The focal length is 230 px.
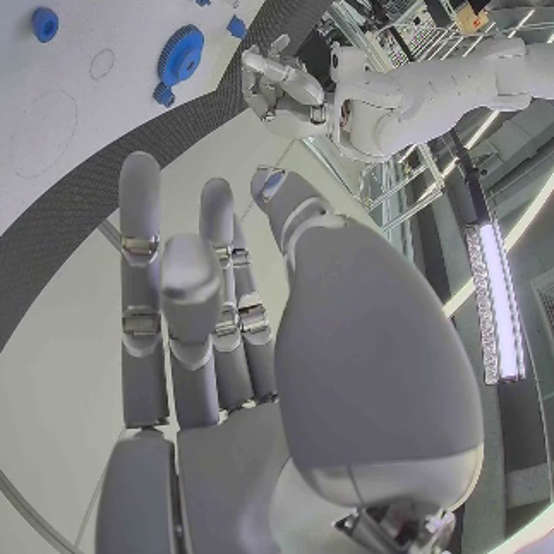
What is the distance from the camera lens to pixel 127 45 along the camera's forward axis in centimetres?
13.6

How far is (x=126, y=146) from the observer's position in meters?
0.255

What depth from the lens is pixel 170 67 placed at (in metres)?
0.196

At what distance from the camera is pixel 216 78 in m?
0.339

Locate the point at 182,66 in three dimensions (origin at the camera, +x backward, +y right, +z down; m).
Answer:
(-0.200, -0.106, -0.180)

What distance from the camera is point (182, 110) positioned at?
0.333m

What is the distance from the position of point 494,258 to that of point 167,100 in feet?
2.574

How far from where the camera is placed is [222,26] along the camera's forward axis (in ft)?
0.756

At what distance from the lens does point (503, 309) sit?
1.415 ft

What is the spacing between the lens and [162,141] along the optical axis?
34.7 centimetres

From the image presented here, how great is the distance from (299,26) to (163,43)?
445 mm

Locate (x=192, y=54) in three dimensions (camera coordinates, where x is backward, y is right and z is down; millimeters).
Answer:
(-203, -97, -195)

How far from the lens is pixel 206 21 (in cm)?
19.9

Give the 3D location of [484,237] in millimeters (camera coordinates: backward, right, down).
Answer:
(-499, 597, -86)
